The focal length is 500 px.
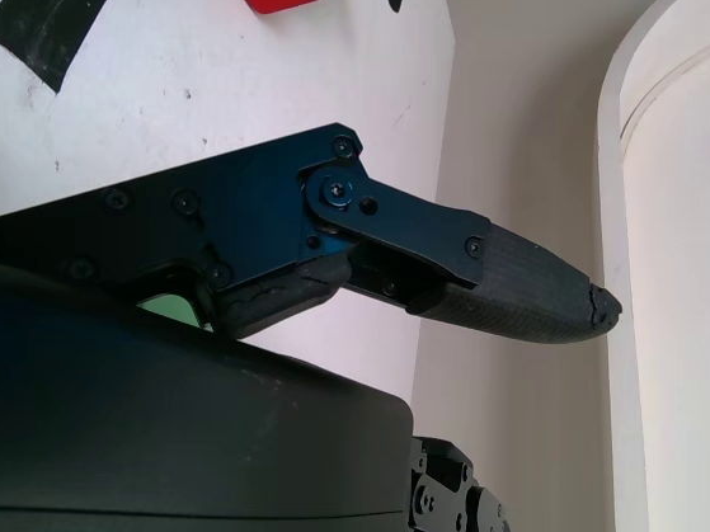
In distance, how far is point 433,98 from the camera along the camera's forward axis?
0.805 meters

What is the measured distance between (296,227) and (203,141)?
0.709ft

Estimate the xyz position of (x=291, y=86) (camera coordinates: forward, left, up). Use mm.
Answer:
(374, 47, 133)

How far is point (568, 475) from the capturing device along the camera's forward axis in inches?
25.17

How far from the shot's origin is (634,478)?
518 mm

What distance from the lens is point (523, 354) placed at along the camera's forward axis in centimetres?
70.8

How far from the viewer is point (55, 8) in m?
0.198

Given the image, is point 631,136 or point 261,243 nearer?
point 261,243

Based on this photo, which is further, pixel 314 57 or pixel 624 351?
pixel 624 351

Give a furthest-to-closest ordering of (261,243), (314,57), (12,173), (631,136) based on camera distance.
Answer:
(631,136)
(314,57)
(12,173)
(261,243)

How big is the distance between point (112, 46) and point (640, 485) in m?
0.602

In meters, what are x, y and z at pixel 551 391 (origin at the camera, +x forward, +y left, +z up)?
(0.686, -0.277, -0.177)

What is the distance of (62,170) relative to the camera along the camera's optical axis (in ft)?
0.660

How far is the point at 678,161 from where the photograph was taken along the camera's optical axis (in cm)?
75.8

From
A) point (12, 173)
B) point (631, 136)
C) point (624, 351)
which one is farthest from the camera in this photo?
point (631, 136)

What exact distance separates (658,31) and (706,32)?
0.408 feet

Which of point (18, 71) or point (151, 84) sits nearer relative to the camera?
point (18, 71)

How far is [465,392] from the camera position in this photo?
2.299 feet

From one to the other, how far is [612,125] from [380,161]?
37.9cm

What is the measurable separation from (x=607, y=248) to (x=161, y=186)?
683 millimetres

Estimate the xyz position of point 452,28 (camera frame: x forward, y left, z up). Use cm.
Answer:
(97.9, -19.2, 46.4)

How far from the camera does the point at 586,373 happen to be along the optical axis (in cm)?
68.2

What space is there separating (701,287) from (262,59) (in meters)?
0.648
